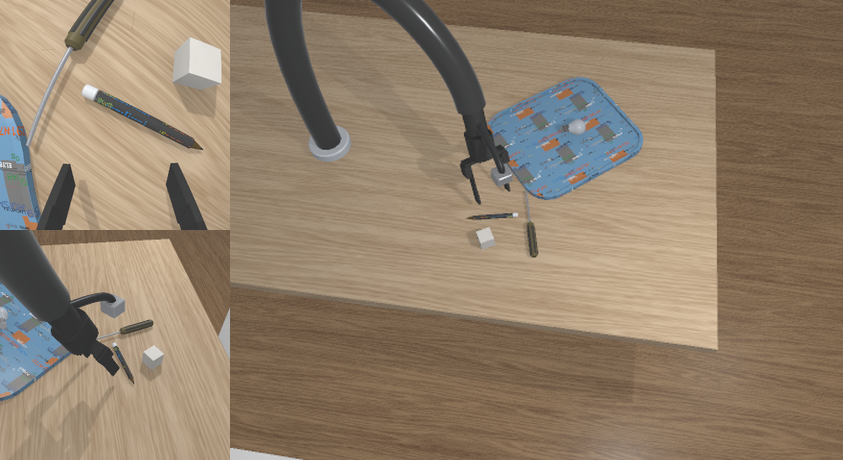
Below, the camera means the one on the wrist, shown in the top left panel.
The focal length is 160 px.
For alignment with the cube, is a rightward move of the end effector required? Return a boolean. true
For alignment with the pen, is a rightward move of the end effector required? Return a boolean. true
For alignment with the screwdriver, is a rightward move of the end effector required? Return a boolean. false
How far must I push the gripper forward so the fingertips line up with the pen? 2.5 cm
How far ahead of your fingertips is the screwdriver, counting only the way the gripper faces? 4.0 cm
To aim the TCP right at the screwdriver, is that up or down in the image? up
